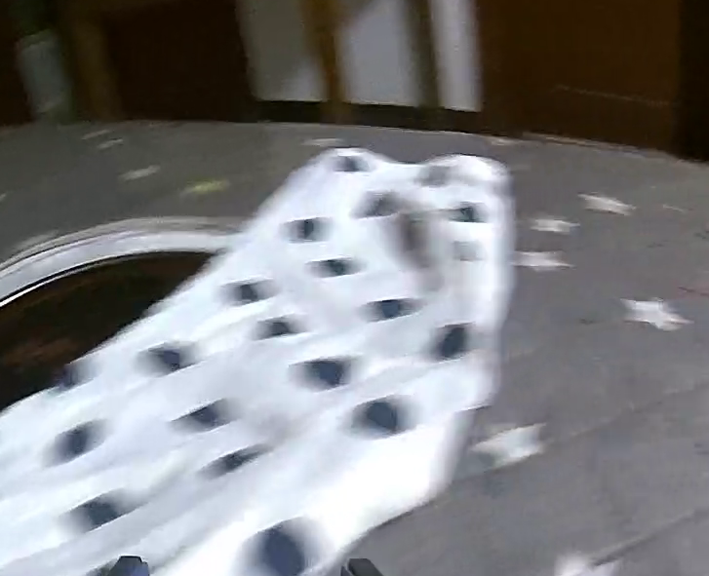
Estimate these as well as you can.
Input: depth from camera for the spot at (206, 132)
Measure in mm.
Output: ~664 mm
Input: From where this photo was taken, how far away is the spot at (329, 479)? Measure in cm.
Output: ~24.3 cm
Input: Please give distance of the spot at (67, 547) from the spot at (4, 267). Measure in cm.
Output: ~29.5 cm
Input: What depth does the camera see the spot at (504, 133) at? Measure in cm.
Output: ~233.3 cm
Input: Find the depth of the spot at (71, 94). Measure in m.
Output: ~3.813 m
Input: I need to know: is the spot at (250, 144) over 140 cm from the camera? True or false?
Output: false
